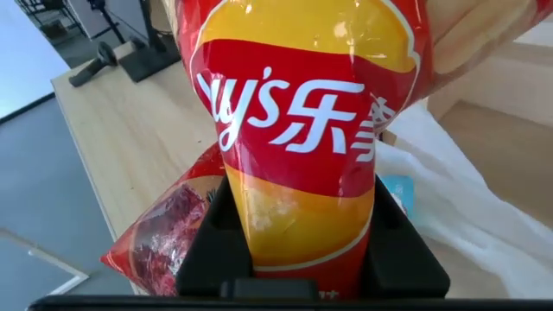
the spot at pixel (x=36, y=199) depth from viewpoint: 183.7 cm
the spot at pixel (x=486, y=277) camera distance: 22.8 cm
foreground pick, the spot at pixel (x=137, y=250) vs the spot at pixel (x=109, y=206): the spot at pixel (x=137, y=250)
